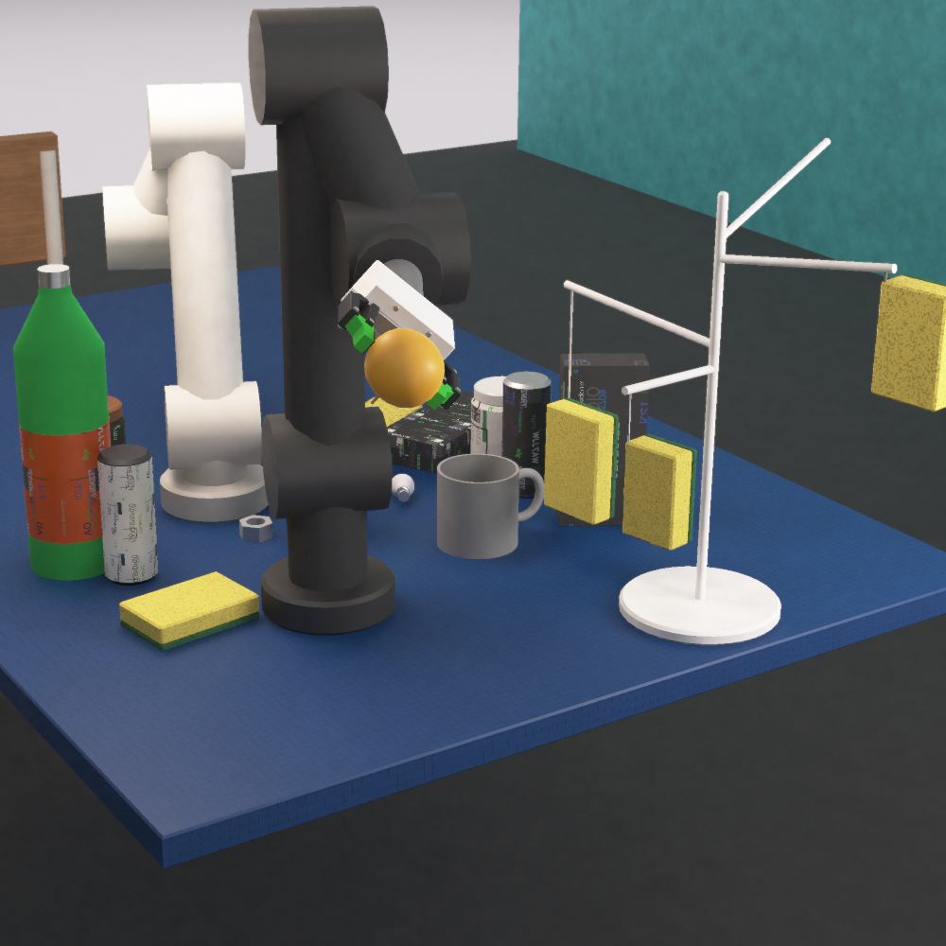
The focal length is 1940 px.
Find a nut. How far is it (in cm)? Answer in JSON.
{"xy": [255, 529], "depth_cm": 203.5}
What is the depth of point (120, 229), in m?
2.08
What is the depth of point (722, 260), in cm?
176.0
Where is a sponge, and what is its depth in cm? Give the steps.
Pixel: (581, 460)
Opposite edges: (578, 518), (583, 403)
Span in pixels = sqrt((583 - 578)^2 + (518 - 403)^2) = 115 px
Actual span: about 11.5 cm
Distance = focal length * actual span / span in pixels = 1940 * 11.5 / 115 = 194.0 cm
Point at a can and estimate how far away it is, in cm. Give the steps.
Pixel: (128, 514)
Opposite edges: (123, 445), (132, 584)
Span in pixels = sqrt((132 - 123)^2 + (584 - 445)^2) = 139 px
Actual span: about 14.0 cm
Distance = focal length * actual span / span in pixels = 1940 * 14.0 / 139 = 195.4 cm
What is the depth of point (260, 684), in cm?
174.4
